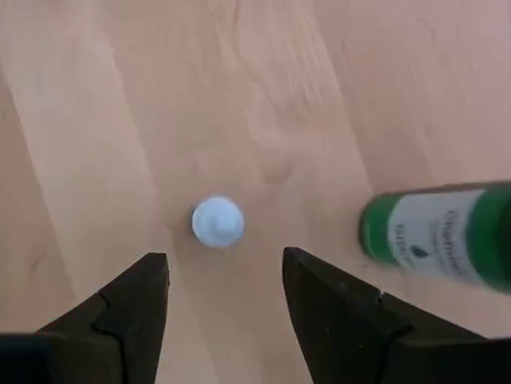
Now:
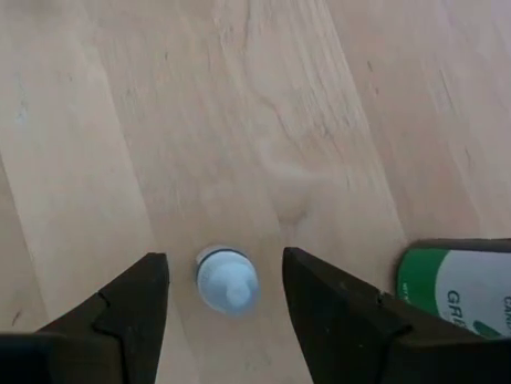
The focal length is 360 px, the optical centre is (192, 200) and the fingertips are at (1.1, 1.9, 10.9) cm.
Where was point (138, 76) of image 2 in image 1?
[142, 57]
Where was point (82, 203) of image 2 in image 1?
[93, 165]
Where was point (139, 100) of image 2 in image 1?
[143, 76]
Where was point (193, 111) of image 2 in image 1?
[190, 85]
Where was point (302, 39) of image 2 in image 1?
[286, 24]
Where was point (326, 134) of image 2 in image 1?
[305, 102]
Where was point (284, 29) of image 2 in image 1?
[271, 17]
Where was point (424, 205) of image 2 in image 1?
[387, 162]
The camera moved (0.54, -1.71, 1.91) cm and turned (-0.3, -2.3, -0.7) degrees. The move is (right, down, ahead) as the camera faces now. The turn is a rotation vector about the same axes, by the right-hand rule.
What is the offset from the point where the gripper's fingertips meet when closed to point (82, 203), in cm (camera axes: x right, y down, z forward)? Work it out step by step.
Match in image 1: (93, 165)
Lens distortion: small
Without the rotation = (93, 165) rotated by (0.3, 2.3, 0.7) degrees = (109, 162)
Shift in y = 162 − 203 = -41 px
Pixels from centre = 162 − 200 = -38 px
Depth = (focal length × move down − pixels from centre × move ahead) ÷ shift = (360 × (-1.71) − (-38) × 1.91) ÷ (-41) = (-615.6 − (-72.58)) ÷ (-41) = -543.02 ÷ (-41) = 13.2 cm
Right of the camera = (x − centre x) × depth ÷ focal length = (82 − 192) × 13.2 ÷ 360 = -4.0 cm
Down from the camera = (y − centre y) × depth ÷ focal length = (203 − 200) × 13.2 ÷ 360 = 0.1 cm
From the fingertips = (right, down, depth) − fingertips = (-4.0, 0.1, 13.2) − (1.1, 1.9, 10.9) = (-5.1, -1.8, 2.3) cm
Would the fingertips close on that exact spot? no
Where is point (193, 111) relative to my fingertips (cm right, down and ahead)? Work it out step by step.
Match in image 1: (190, 85)
Lens distortion: small
Without the rotation = (190, 85) rotated by (0.3, 2.3, 0.7) degrees = (206, 83)
Shift in y = 83 − 111 = -28 px
Pixels from centre = 83 − 200 = -117 px
Depth = (focal length × move down − pixels from centre × move ahead) ÷ shift = (360 × (-1.71) − (-117) × 1.91) ÷ (-28) = (-615.6 − (-223.47)) ÷ (-28) = -392.13 ÷ (-28) = 14.0 cm
Right of the camera = (x − centre x) × depth ÷ focal length = (193 − 192) × 14.0 ÷ 360 = 0.0 cm
Down from the camera = (y − centre y) × depth ÷ focal length = (111 − 200) × 14.0 ÷ 360 = -3.5 cm
From the fingertips = (right, down, depth) − fingertips = (0.0, -3.5, 14.0) − (1.1, 1.9, 10.9) = (-1.1, -5.4, 3.1) cm
Would the fingertips close on that exact spot? no
